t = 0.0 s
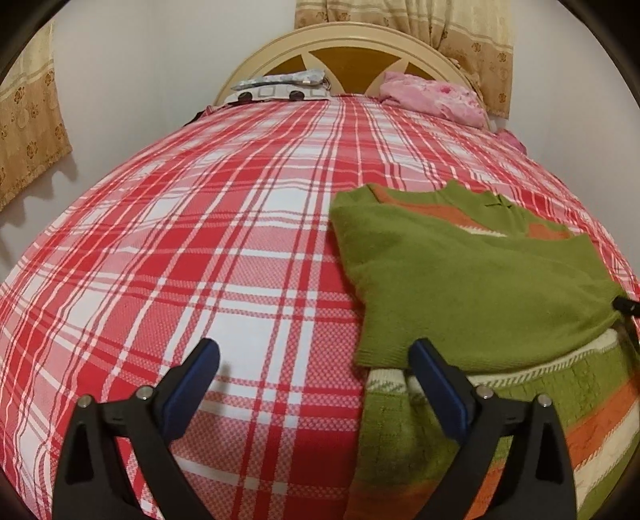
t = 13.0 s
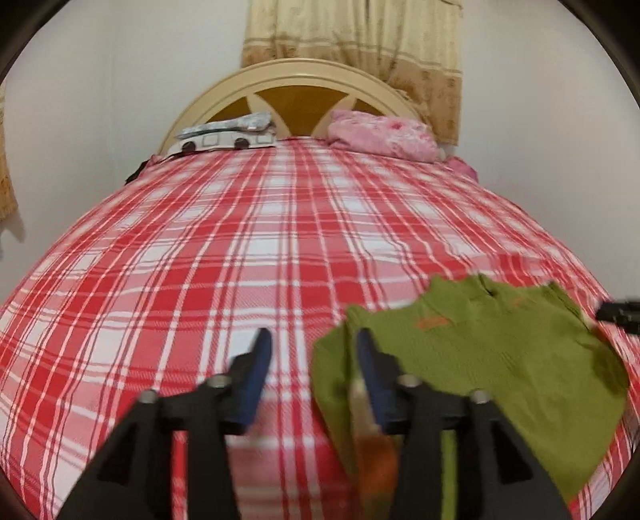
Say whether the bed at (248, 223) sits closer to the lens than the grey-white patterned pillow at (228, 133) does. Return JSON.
{"estimate": true}
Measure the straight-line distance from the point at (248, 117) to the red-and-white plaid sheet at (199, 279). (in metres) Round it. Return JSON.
{"estimate_m": 1.23}
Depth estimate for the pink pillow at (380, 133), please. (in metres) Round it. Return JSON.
{"estimate_m": 1.03}
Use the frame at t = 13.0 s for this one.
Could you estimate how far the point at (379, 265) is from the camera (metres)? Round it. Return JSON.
{"estimate_m": 0.32}
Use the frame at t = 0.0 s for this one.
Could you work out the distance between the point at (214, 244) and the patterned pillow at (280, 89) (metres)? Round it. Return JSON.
{"estimate_m": 1.24}
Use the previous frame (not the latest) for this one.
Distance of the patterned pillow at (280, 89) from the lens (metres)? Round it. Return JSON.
{"estimate_m": 1.02}
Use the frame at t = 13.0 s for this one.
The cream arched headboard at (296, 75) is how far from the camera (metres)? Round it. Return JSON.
{"estimate_m": 1.12}
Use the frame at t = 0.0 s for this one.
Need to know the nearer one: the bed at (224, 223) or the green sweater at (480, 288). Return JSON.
{"estimate": "green sweater"}
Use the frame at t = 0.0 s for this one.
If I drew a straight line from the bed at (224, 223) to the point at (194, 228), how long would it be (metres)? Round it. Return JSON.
{"estimate_m": 0.03}
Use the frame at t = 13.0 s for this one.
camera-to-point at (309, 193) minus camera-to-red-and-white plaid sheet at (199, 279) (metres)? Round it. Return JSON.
{"estimate_m": 0.26}
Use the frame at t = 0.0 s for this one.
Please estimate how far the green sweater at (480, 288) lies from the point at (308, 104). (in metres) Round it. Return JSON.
{"estimate_m": 1.06}
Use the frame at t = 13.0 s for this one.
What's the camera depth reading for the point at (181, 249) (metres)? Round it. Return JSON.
{"estimate_m": 0.33}
